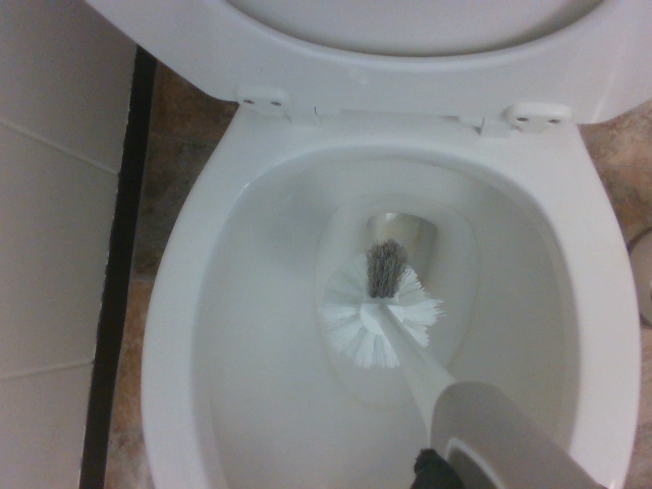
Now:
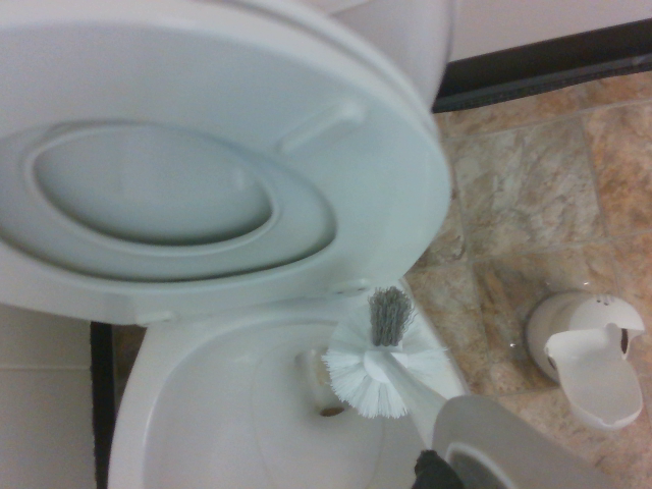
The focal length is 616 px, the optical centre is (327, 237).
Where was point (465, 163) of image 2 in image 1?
hidden
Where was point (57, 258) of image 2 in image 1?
out of view
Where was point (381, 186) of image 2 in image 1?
out of view
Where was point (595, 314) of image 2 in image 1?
out of view
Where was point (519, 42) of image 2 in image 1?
out of view
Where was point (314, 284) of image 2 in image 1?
[494, 97]
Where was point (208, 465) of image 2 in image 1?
[257, 307]
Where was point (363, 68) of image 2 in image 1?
out of view
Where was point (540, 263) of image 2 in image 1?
out of view
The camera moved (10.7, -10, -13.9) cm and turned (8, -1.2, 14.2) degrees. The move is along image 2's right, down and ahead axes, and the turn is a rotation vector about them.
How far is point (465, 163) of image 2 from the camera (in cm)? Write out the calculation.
Same point in image 1: hidden, so can't triangulate
Depth by eye ≈ 97.8 cm
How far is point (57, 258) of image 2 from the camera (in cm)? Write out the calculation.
Same point in image 1: out of view, so can't triangulate
Depth by eye ≈ 46.0 cm
